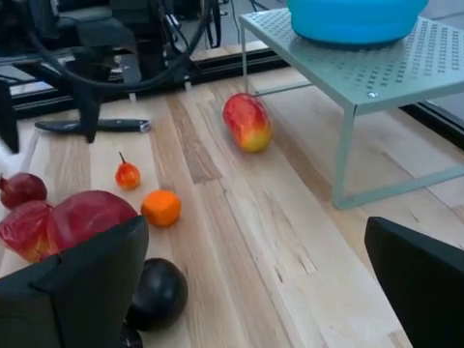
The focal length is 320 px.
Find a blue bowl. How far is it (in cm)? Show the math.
Location: (342, 22)
Edge pixels: (292, 22), (416, 22)
Size in pixels = 416 - 292 = 124 px
Actual size ≈ 13.1 cm
Distance from the camera = focal length * actual size / size in pixels = 320 * 13.1 / 124 = 33.8 cm
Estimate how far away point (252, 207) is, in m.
0.368
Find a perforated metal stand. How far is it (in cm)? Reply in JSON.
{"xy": [446, 62], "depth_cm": 31.6}
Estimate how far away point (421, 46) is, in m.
0.349
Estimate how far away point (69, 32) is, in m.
0.269
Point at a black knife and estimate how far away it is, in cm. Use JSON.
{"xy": [117, 125], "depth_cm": 50.6}
